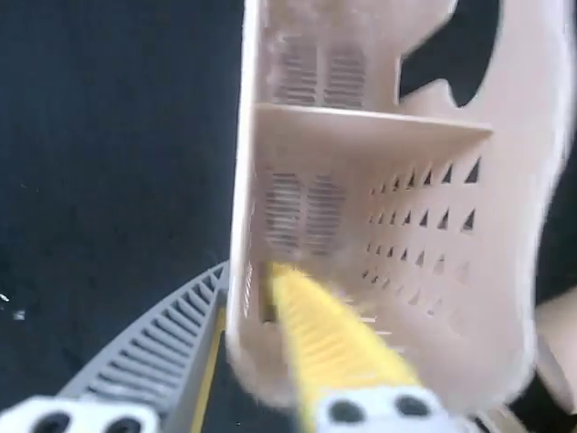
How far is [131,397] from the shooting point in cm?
7.8

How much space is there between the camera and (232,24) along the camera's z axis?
26.1cm

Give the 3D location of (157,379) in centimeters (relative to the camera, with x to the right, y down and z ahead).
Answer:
(-2.6, 3.3, 8.3)

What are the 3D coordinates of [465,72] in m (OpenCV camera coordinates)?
(0.108, -0.088, 0.257)

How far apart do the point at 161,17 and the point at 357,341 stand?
248mm

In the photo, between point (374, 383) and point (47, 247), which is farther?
point (47, 247)

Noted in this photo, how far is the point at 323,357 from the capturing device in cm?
9.0

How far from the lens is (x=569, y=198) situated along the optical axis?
0.254 meters

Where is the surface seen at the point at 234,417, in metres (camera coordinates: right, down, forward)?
(-0.034, 0.124, 0.258)

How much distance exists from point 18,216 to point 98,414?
0.803 feet

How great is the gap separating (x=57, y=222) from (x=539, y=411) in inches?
12.45

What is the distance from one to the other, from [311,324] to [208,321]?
0.025 metres

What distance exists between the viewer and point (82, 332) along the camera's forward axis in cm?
26.2

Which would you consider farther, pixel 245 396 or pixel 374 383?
pixel 245 396

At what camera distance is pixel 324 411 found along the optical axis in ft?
0.243

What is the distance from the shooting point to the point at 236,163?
260mm

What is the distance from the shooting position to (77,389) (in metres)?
0.078

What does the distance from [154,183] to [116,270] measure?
6.1cm

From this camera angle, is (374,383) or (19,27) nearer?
(374,383)

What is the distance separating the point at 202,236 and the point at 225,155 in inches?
2.07

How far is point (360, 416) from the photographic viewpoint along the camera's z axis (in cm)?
7.5
